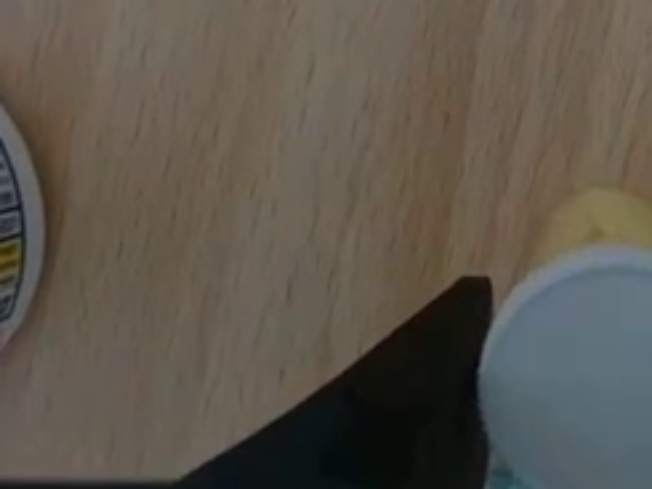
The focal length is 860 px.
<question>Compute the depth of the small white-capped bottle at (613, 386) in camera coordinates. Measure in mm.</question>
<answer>72</answer>
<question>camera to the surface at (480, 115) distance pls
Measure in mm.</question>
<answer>132</answer>
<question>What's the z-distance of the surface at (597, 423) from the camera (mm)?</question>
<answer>73</answer>
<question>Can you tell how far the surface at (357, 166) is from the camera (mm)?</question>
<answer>140</answer>
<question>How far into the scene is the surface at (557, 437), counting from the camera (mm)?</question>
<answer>74</answer>
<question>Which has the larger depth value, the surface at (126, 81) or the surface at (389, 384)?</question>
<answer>surface at (126, 81)</answer>
